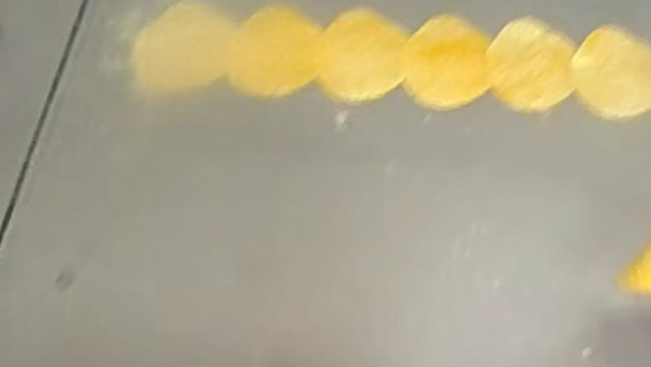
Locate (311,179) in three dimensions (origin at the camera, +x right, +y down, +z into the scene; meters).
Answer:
(-0.010, -0.003, 0.552)

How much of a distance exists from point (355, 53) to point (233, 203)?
0.158m

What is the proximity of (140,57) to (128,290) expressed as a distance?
0.634 feet

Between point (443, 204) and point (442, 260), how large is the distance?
4.3 centimetres

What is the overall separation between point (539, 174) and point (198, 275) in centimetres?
25.8

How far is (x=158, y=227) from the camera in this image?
0.541 metres

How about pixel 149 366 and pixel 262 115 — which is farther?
pixel 262 115

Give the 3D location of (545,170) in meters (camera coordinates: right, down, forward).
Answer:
(0.169, -0.009, 0.544)

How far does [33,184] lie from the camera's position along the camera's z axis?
0.562 meters

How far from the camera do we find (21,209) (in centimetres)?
55.5

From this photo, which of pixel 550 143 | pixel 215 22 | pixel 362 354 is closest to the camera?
pixel 362 354

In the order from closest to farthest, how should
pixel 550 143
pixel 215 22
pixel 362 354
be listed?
1. pixel 362 354
2. pixel 550 143
3. pixel 215 22

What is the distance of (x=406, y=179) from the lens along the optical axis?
21.54 inches

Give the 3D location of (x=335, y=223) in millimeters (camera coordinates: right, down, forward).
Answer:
(8, 29, 535)

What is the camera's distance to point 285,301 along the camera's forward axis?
1.691 ft

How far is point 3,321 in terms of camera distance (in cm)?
51.5

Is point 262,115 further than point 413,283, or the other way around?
point 262,115

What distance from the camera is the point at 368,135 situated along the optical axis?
0.565 meters

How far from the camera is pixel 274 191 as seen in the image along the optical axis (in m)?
0.551

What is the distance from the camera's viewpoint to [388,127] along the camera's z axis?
56.8cm

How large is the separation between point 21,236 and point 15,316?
58 millimetres

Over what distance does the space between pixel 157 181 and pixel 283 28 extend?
0.526 ft

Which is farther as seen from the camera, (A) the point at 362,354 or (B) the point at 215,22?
(B) the point at 215,22
